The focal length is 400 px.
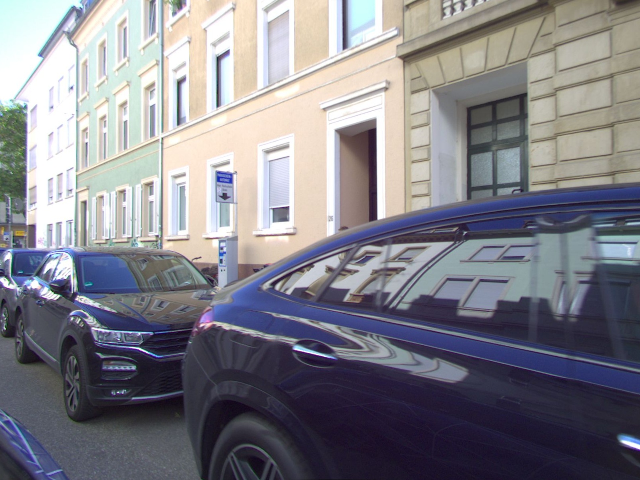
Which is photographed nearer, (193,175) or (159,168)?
(193,175)

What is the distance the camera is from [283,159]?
9432mm

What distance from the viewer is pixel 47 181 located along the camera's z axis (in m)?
24.7

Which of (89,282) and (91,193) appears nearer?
(89,282)

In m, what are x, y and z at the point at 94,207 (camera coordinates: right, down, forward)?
(-10.00, -1.39, 18.18)

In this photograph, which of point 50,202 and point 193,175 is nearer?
point 193,175

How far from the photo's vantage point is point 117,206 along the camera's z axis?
16.5 meters

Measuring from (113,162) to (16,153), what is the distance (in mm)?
20504

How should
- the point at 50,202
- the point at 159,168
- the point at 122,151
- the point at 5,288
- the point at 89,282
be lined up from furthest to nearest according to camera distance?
the point at 50,202, the point at 122,151, the point at 159,168, the point at 5,288, the point at 89,282

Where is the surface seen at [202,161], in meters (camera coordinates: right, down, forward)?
(-3.41, -2.21, 11.70)

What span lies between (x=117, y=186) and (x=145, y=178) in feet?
9.29

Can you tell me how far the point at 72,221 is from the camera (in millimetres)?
20806

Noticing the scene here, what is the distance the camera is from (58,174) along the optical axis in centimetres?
2283

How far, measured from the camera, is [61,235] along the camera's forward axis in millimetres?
22501

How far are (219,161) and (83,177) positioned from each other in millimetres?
12193

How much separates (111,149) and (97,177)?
6.16 ft

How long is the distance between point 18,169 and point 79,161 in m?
20.5

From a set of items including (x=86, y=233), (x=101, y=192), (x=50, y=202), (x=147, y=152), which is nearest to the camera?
(x=147, y=152)

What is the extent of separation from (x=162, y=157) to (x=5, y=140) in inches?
1004

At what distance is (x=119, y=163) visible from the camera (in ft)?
53.5

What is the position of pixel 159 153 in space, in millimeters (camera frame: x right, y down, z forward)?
(-5322, -2790, 13487)

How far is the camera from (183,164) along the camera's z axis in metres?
12.5

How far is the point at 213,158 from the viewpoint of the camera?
1128 cm
